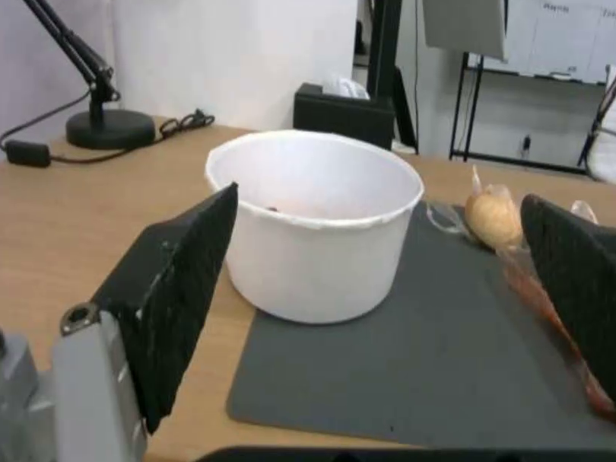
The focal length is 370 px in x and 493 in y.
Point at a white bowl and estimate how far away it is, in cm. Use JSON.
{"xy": [315, 228], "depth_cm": 29.6}
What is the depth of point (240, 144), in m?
0.440
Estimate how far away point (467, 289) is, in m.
0.432
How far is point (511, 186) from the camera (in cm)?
76.4
